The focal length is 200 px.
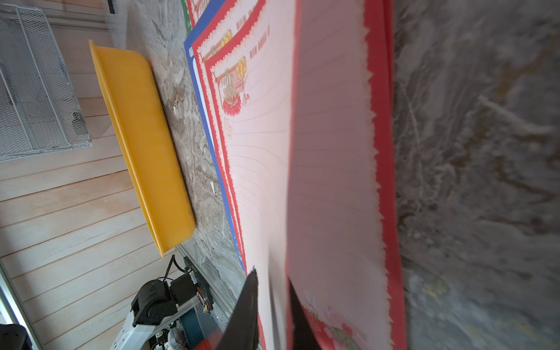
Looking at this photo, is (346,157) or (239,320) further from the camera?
(346,157)

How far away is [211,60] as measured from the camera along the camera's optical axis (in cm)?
16.9

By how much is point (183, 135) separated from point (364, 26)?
282 millimetres

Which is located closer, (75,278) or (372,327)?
(372,327)

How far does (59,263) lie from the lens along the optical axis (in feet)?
1.970

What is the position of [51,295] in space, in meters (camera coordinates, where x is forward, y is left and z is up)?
(0.593, 0.658, -0.351)

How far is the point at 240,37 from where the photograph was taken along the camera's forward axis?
0.419 feet

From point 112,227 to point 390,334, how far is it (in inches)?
33.11

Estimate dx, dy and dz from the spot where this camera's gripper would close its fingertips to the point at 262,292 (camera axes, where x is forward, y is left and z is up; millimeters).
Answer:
(70, 6, -44)

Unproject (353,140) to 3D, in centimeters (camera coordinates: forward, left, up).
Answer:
(8.7, -3.8, 1.3)

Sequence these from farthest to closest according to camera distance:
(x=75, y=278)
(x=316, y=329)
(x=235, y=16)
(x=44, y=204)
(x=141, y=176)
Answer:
(x=75, y=278), (x=44, y=204), (x=141, y=176), (x=235, y=16), (x=316, y=329)

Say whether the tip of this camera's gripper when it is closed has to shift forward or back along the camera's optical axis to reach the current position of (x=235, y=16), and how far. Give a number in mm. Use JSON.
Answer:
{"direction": "forward", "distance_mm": 32}

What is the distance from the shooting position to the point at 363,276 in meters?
0.104

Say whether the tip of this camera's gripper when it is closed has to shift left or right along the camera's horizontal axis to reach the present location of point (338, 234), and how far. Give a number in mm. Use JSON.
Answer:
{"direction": "right", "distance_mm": 38}

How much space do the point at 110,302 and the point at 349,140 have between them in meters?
0.940

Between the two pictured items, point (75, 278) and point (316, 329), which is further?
point (75, 278)

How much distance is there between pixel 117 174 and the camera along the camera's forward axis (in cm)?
68.2

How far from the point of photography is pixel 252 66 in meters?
0.125

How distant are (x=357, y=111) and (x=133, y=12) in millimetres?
429

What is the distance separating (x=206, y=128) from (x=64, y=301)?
814mm

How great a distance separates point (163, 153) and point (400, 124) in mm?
343

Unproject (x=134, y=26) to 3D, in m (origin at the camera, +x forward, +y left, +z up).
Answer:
(0.347, 0.237, 0.241)

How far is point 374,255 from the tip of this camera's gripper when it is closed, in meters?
0.053

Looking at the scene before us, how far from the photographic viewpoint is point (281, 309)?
0.092 m

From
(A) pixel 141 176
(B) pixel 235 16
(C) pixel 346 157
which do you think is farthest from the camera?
(A) pixel 141 176

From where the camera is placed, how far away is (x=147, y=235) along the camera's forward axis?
2.438 ft

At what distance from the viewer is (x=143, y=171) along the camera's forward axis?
307 mm
